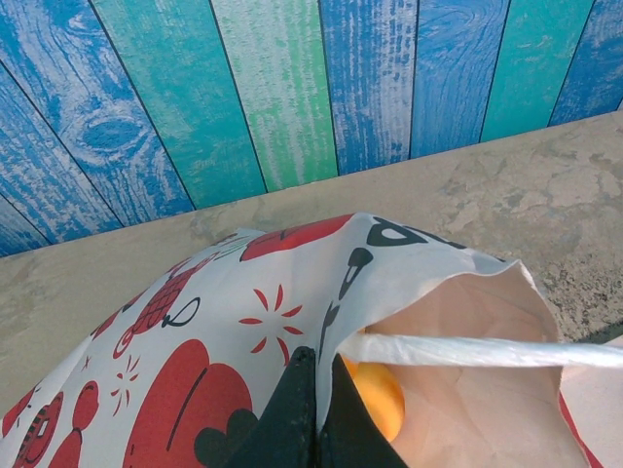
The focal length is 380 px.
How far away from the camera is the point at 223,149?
0.43 meters

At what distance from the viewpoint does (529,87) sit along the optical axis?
0.45m

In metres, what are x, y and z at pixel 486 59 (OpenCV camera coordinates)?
(0.190, -0.192, 0.414)

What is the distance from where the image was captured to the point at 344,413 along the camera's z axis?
6.2cm

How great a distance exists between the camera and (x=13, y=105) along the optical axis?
356 millimetres

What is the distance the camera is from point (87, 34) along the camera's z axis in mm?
327

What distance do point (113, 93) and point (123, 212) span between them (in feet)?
0.51

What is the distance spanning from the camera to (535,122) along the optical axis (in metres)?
0.49

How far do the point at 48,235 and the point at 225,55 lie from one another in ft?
1.06

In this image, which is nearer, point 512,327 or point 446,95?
point 512,327

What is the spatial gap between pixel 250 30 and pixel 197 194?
204 millimetres

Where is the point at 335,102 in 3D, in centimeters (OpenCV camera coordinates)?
(2.4, -14.5, 41.9)

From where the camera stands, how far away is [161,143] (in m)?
0.41

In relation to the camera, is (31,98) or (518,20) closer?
(31,98)

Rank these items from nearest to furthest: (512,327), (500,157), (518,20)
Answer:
(512,327) → (518,20) → (500,157)

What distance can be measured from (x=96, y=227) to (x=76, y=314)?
12.9 centimetres

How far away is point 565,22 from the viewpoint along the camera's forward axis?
0.40m

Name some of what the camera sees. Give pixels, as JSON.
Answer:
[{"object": "paper bag", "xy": [243, 322]}]
